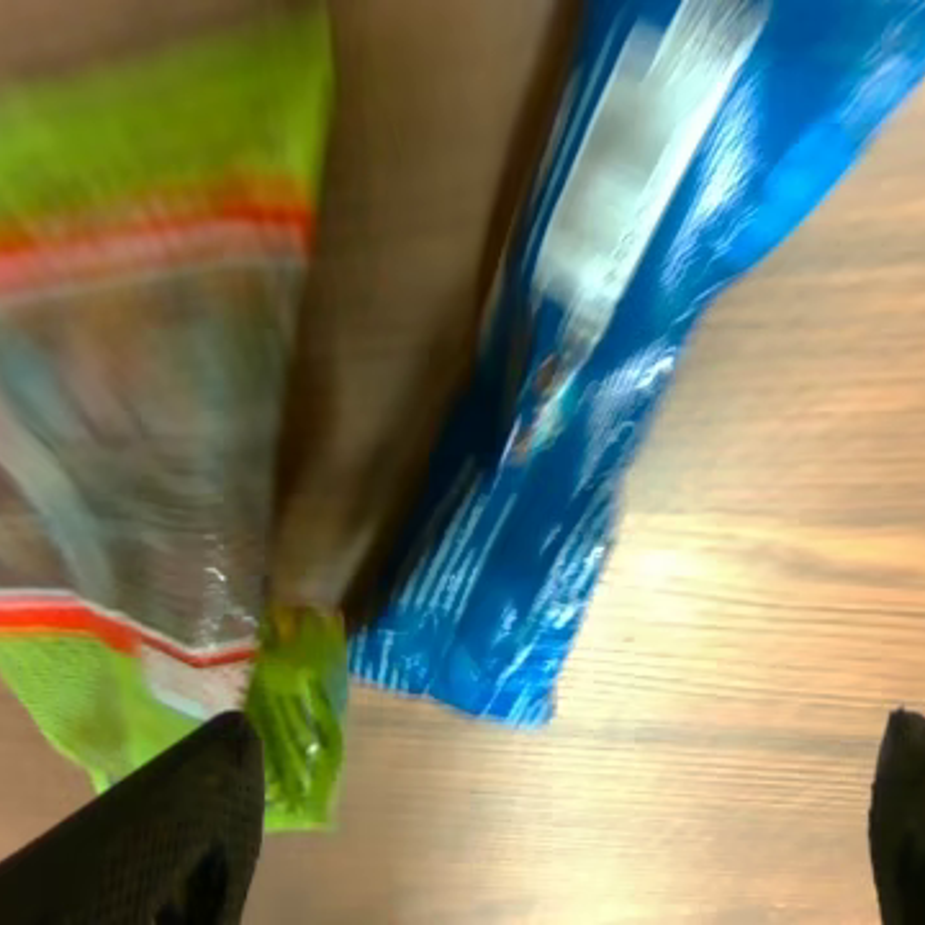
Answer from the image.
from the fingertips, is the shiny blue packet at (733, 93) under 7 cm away no
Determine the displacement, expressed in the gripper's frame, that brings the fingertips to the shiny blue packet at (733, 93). 2.6 cm right, 6.7 cm up, 6.0 cm forward
